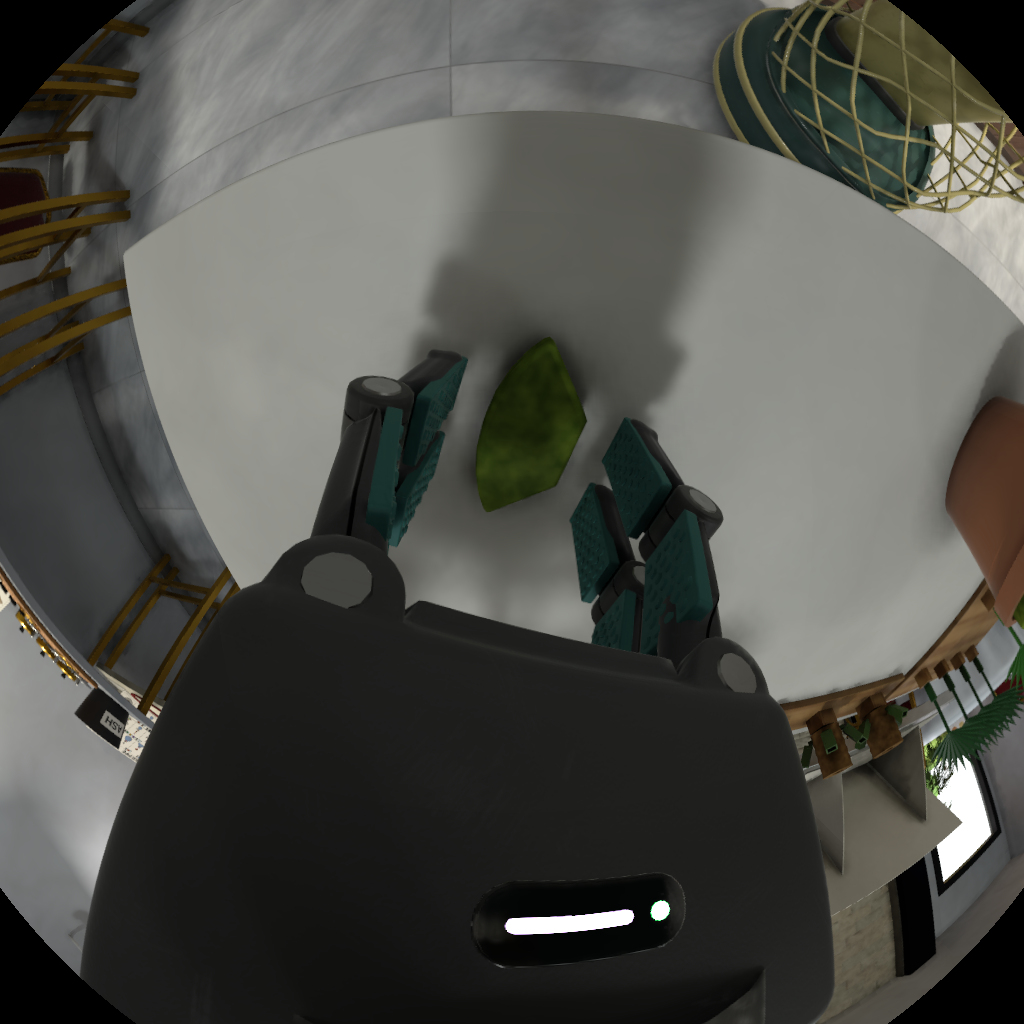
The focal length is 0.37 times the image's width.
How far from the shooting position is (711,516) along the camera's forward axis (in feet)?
0.287

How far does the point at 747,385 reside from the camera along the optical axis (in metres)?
0.137

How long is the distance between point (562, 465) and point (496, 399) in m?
0.036

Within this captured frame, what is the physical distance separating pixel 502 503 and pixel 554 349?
6.6 cm

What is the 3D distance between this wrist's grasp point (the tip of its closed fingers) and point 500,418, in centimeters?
2.2

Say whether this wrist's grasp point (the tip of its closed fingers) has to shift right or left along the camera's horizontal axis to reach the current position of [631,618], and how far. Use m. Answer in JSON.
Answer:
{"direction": "right", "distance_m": 0.028}

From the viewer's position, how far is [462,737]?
1.12 inches

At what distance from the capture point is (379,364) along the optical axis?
0.472 feet

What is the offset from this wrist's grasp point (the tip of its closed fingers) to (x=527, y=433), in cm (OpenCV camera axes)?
(0.2, -1.4, 1.2)

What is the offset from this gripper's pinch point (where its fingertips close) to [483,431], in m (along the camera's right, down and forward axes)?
(-0.014, -0.015, 0.013)

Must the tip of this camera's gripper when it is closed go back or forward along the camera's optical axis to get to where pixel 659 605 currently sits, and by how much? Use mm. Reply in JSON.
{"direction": "back", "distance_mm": 53}

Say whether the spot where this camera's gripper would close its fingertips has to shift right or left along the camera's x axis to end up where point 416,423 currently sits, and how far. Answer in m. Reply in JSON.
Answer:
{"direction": "left", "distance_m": 0.027}

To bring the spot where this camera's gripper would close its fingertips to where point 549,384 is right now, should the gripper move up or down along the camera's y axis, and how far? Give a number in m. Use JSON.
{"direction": "up", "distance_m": 0.029}

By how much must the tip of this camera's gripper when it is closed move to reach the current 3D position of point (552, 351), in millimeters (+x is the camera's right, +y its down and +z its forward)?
(10, -39, -6)

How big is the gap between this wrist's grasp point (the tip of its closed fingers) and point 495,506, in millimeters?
36

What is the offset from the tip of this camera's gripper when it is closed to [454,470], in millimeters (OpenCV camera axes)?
(-30, -3, 44)

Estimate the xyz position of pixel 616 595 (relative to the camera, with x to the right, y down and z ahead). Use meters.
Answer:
(0.031, 0.025, 0.110)

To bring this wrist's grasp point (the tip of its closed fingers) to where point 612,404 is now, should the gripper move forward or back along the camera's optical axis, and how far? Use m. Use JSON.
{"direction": "forward", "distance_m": 0.021}

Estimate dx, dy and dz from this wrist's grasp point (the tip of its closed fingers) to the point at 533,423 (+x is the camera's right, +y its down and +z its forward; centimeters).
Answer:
(0.4, -1.7, 1.0)

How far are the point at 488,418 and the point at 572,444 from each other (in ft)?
0.108
